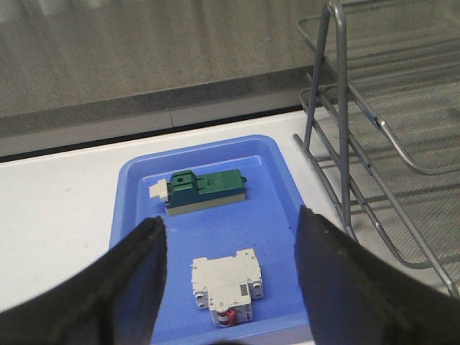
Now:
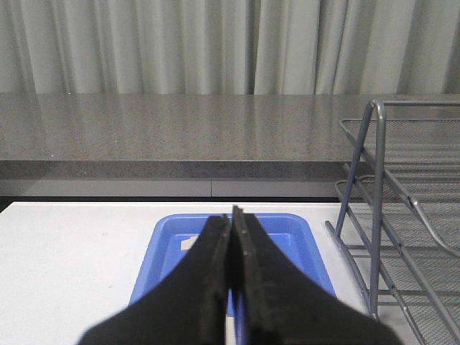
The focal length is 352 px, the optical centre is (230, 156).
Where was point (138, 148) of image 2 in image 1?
[80, 87]
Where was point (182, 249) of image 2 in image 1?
[152, 195]
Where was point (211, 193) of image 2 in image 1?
[173, 124]
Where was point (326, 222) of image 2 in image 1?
[294, 135]
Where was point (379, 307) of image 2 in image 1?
[351, 218]
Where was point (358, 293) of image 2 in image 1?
[331, 207]
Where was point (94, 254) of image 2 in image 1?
[62, 214]
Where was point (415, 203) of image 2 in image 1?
[382, 123]
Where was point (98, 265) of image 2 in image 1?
[68, 225]
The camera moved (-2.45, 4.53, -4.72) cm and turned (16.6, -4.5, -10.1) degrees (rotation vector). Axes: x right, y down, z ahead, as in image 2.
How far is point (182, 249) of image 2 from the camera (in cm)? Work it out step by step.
In image 1: (152, 195)
Lens distortion: small
Without the rotation = (152, 195) rotated by (-16.6, 4.5, 10.1) degrees = (161, 290)
Disparity in y = 290 − 249 = 41 px
Pixels from centre = 290 − 156 = 134 px
Depth = (focal length × move down − pixels from centre × move ahead) ÷ disparity = (352 × 4.53 − 134 × (-4.72)) ÷ 41 = (1594.56 − (-632.48)) ÷ 41 = 2227.04 ÷ 41 = 54.3 cm
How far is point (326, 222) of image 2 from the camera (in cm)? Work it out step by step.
In image 1: (294, 135)
Lens distortion: small
Without the rotation = (294, 135) rotated by (-16.6, 4.5, 10.1) degrees = (319, 253)
Disparity in y = 253 − 222 = 31 px
Pixels from centre = 253 − 156 = 97 px
Depth = (focal length × move down − pixels from centre × move ahead) ÷ disparity = (352 × 4.53 − 97 × (-4.72)) ÷ 31 = (1594.56 − (-457.84)) ÷ 31 = 2052.4 ÷ 31 = 66.2 cm
